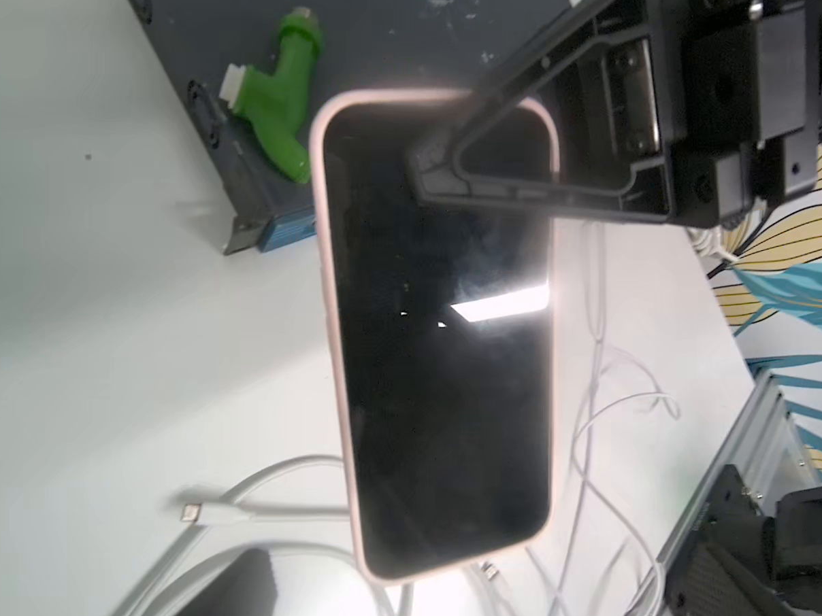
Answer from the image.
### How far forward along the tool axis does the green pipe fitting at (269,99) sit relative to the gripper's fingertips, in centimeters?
21.7 centimeters.

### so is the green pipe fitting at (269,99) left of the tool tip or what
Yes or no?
Yes

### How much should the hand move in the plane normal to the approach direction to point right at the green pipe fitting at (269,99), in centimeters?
11.8 centimeters left, 6.9 centimeters up.

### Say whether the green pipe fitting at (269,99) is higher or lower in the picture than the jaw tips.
Higher.

